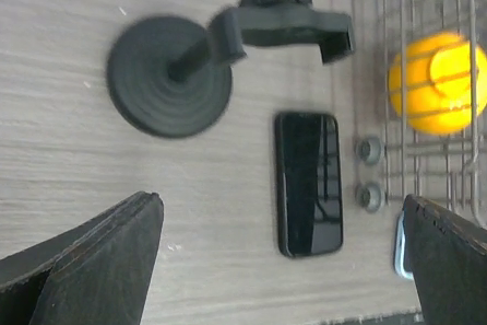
How far the fingers are from the black phone at (308,173) in centimeters? Answer: 29.8 cm
In the left-right direction, how far is the phone stand at (170,64) from the fingers in centimeters? Answer: 10.0 cm to the left
Measured only along the gripper's pointing direction, how far away from the fingertips is the phone stand at (170,64) in centimeters? Answer: 21.4 cm
